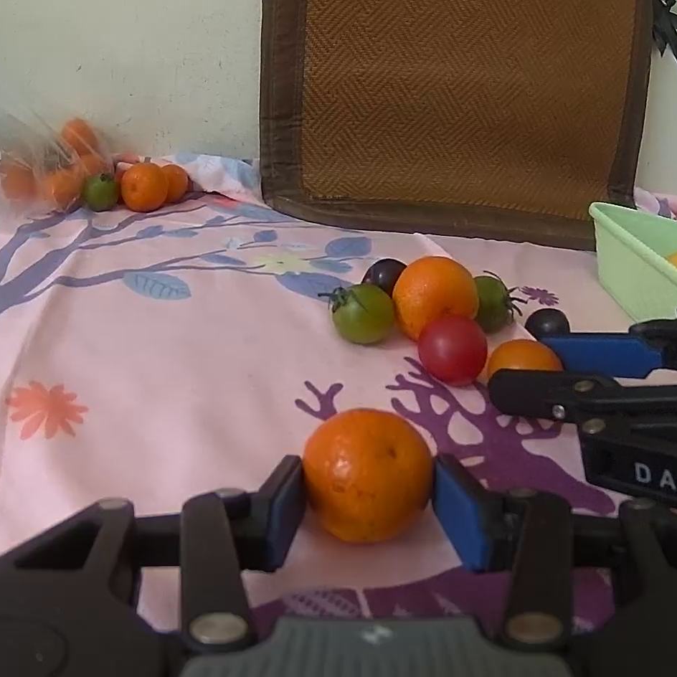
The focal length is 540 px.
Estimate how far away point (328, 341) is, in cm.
24.1
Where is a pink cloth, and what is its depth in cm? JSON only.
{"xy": [77, 353], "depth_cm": 20.0}
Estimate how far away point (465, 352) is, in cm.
21.6
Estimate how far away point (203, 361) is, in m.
0.21
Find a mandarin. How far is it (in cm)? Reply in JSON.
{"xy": [367, 473], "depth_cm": 13.2}
